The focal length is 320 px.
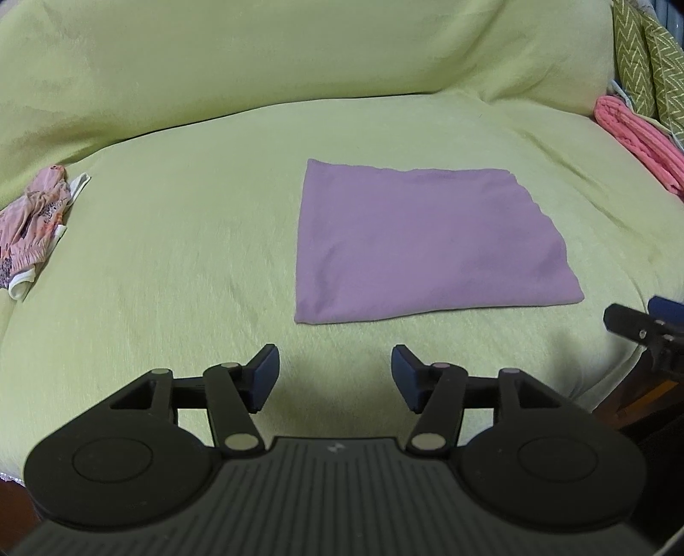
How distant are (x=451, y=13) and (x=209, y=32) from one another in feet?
1.45

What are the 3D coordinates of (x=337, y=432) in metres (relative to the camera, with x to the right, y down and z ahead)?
(0.002, 0.095, 0.176)

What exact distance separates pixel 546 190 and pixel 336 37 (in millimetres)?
421

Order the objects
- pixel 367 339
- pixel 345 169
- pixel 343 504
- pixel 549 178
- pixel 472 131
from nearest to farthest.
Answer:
pixel 343 504 < pixel 367 339 < pixel 345 169 < pixel 549 178 < pixel 472 131

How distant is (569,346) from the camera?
0.21 m

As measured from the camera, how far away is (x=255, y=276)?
0.828 feet

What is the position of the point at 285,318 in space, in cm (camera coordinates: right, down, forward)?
(-3.5, 3.2, 22.7)

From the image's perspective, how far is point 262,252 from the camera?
0.886 feet

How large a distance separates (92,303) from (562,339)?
1.402 ft

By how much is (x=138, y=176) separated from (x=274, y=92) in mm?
284

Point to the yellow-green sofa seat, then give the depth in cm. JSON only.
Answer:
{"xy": [180, 265], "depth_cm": 26.5}

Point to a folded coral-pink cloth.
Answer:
(637, 137)

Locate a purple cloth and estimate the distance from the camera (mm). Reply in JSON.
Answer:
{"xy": [423, 244], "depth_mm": 249}

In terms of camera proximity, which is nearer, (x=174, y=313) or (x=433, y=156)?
(x=174, y=313)

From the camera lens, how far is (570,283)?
0.24 meters

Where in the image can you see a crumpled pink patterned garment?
(34, 227)

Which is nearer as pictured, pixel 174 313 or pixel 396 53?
pixel 174 313

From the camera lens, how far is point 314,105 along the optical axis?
1.700 feet

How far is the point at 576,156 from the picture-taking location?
43.1cm

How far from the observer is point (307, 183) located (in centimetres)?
29.4

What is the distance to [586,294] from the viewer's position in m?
0.24
